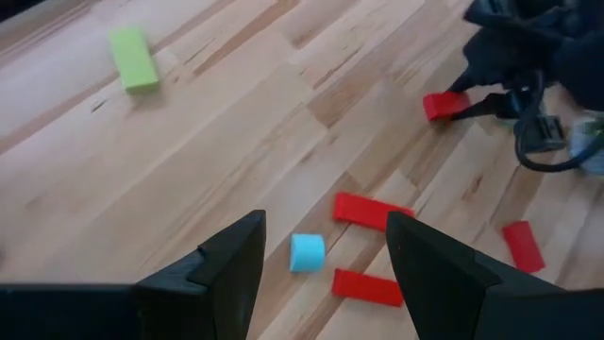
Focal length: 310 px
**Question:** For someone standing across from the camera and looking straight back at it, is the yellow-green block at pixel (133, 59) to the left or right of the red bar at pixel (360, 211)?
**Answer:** Right

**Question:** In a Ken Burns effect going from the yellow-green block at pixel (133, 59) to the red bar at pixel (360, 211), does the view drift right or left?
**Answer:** Right

